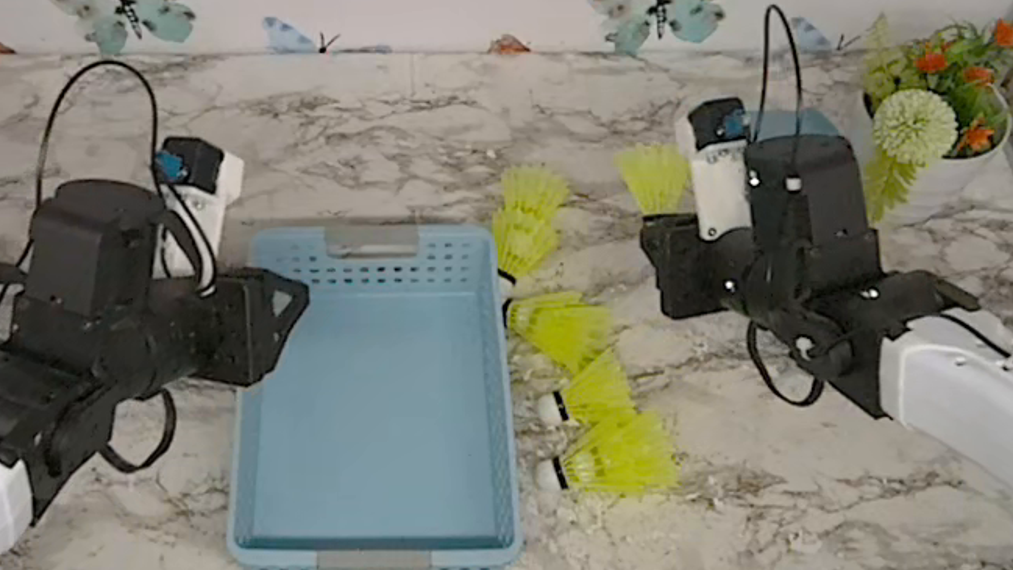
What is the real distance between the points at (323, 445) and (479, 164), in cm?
34.0
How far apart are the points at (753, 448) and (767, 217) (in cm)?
33.0
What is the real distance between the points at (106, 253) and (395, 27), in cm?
68.2
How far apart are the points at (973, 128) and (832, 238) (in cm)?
41.8
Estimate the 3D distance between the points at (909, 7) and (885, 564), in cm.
58.5
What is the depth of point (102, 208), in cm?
60.9
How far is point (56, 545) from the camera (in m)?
0.92
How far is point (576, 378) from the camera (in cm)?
97.9
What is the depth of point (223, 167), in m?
0.72
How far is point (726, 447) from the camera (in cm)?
96.5
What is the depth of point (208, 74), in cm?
124.5
